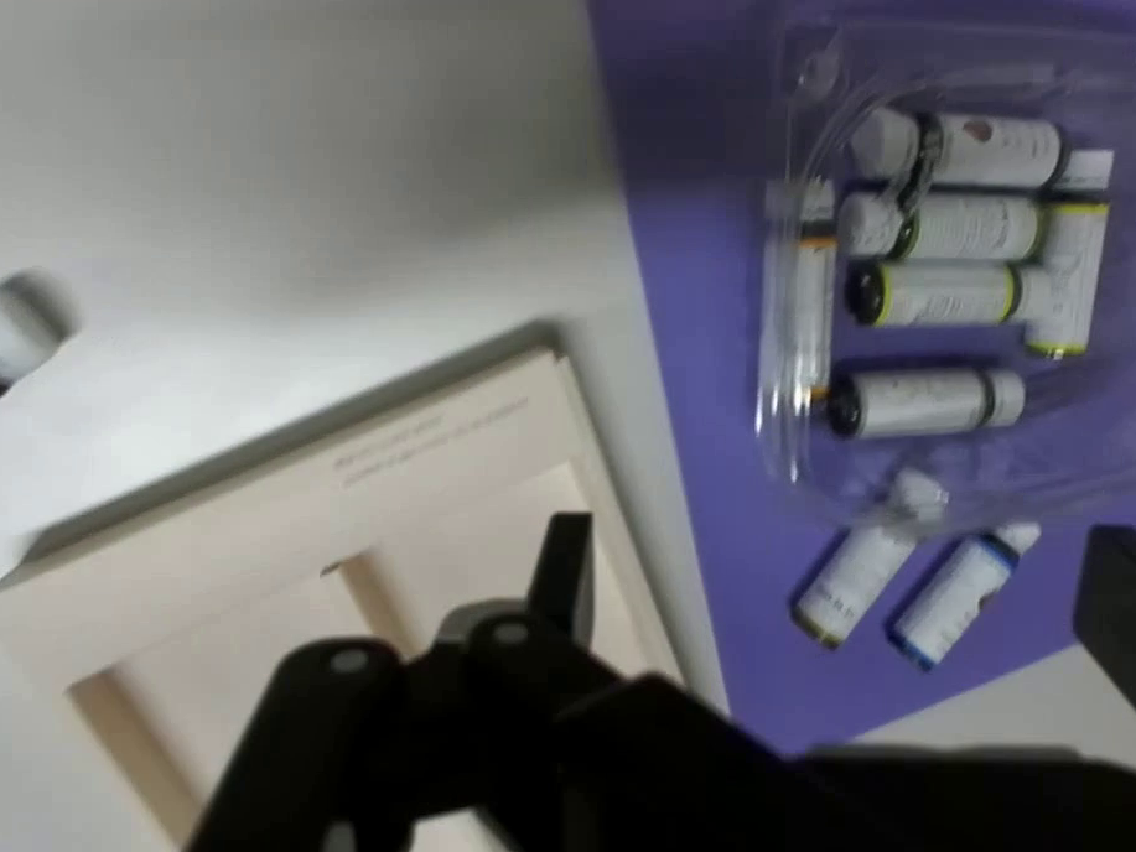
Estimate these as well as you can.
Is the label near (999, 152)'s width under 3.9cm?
Yes
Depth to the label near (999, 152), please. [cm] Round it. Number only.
33
